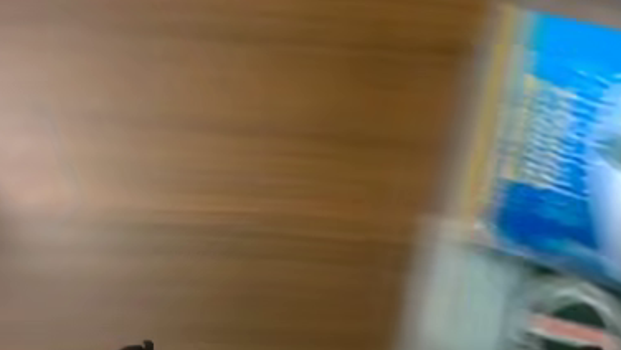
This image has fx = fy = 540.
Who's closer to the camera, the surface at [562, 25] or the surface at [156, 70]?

surface at [562, 25]

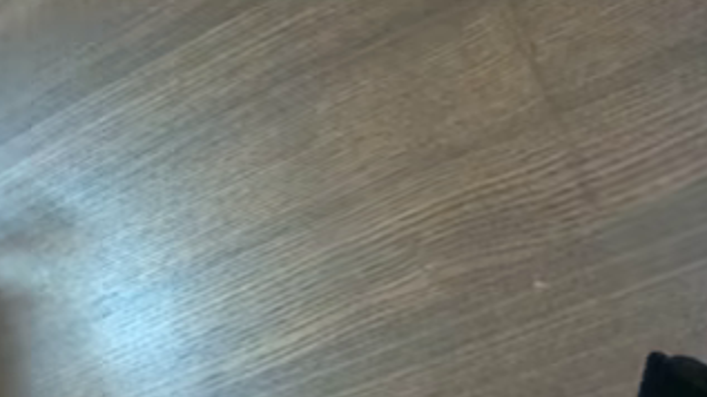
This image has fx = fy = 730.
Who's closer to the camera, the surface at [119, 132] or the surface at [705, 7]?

surface at [705, 7]

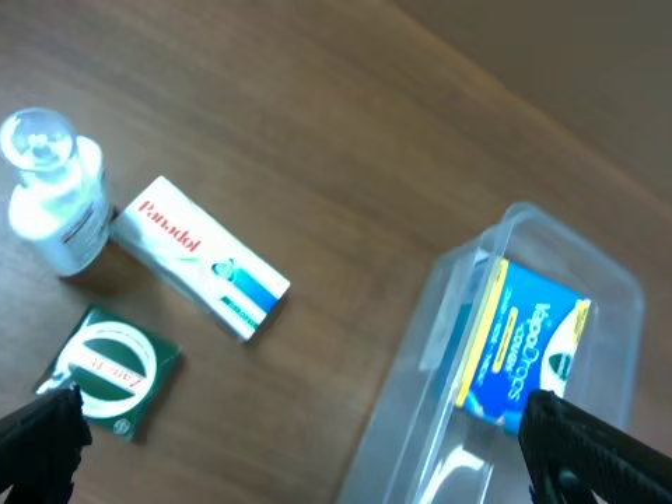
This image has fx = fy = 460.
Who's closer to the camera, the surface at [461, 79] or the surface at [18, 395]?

surface at [18, 395]

